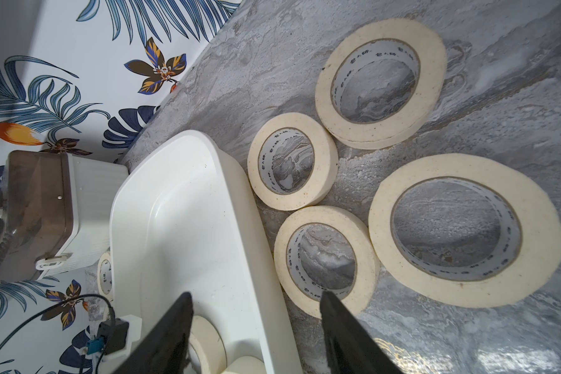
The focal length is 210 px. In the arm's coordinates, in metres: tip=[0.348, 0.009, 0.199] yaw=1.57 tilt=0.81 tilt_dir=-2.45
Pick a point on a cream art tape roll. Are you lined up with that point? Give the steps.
Cream art tape roll: pixel (399, 40)
Spot straight below the gripper: (348, 249)
Offset right in the picture ≈ 0.064 m
Offset up in the picture ≈ 0.194 m
Picture right, in the arm's axes = (cos(yaw), sin(yaw)) = (cos(1.57), sin(1.57)) = (0.001, 1.000)
Picture up, in the arm's axes = (-sin(yaw), cos(yaw)) = (-1.000, 0.001)
Move = offset right × picture right + offset up × picture up = 0.064 × (0.001, 1.000) + 0.194 × (-1.000, 0.001) = (-0.194, 0.064) m
Target = tip + move = (0.348, 0.009) + (-0.194, 0.064) = (0.154, 0.073) m
Distance to move = √((-0.194)² + 0.064²) = 0.204 m
Lined up (within 0.02 m)? 0.204 ≥ 0.02, so no
